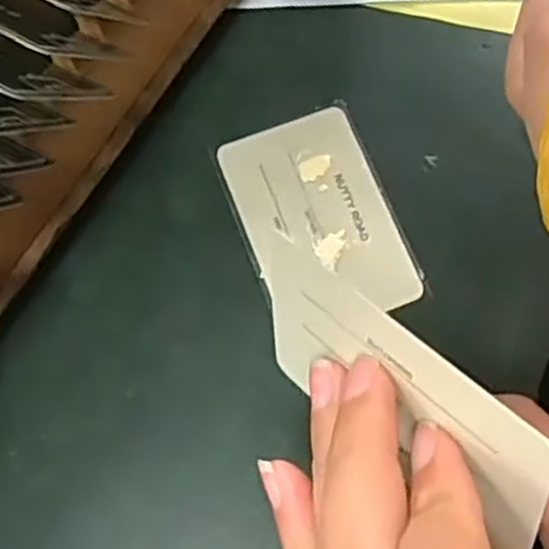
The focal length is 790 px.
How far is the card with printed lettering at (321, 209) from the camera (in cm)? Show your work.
Edges: (313, 113), (388, 312)
True size ≈ 8.1 cm
Apparent size = √((388 - 313)² + (312 - 113)²) = 213 px
Depth = focal length × true size / apparent size = 790 × 8.1 / 213 = 30.0 cm
